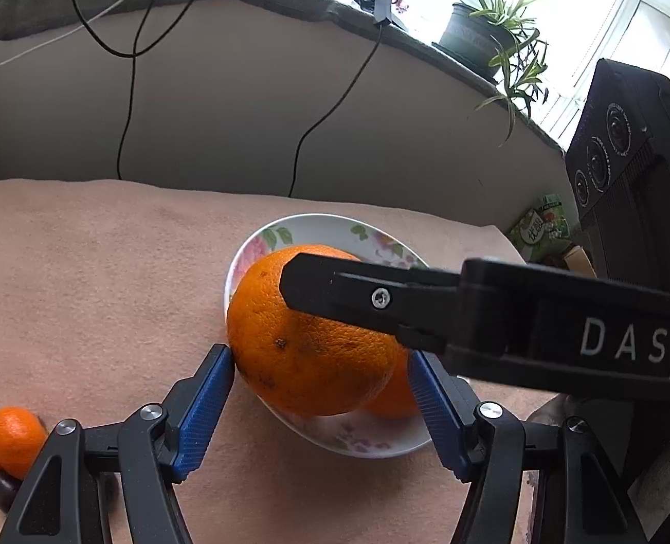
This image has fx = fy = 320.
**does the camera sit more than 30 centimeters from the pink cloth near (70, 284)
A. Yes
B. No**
B.

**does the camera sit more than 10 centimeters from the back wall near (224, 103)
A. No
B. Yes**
B.

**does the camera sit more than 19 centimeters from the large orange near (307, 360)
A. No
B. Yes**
A.

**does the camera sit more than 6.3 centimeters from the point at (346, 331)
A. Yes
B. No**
A.

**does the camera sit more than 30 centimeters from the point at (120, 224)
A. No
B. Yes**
A.

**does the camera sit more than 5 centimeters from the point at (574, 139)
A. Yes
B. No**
A.

